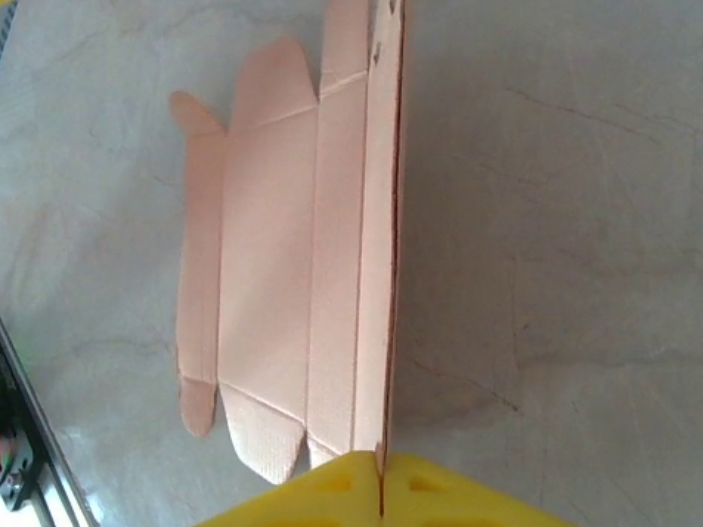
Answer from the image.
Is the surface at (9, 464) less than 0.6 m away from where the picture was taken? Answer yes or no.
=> yes
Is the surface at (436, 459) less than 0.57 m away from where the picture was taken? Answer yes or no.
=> yes
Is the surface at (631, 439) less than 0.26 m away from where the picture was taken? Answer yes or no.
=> yes
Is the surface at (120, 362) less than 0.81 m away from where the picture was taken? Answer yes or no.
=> yes
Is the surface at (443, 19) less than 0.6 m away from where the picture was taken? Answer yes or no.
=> yes
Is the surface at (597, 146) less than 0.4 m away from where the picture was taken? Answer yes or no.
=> yes
